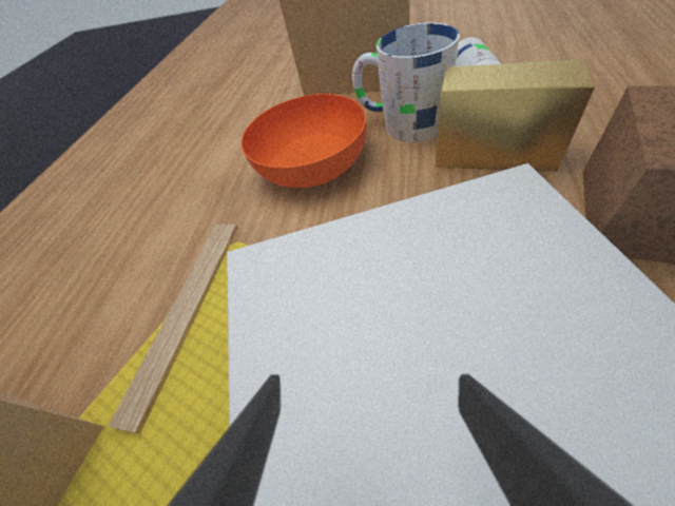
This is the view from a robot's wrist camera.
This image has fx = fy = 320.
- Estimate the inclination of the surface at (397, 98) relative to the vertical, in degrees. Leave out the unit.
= 3
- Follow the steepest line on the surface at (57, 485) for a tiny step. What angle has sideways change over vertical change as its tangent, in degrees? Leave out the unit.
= 0
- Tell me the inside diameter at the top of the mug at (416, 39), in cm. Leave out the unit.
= 7.2
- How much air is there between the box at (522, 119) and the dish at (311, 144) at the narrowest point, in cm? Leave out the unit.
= 6.8
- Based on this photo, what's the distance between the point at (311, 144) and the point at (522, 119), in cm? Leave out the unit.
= 21.1
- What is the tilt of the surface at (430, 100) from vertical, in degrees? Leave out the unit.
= 3
